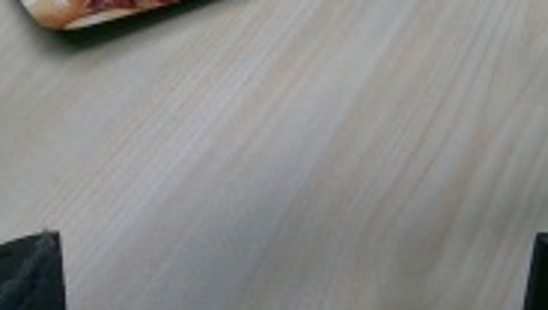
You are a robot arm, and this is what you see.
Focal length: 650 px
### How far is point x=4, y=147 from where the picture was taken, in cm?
17.6

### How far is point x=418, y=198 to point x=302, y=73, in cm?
5.5

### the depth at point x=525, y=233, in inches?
6.7

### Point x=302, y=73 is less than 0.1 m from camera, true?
nope

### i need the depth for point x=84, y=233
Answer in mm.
159

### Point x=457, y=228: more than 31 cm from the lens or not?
nope

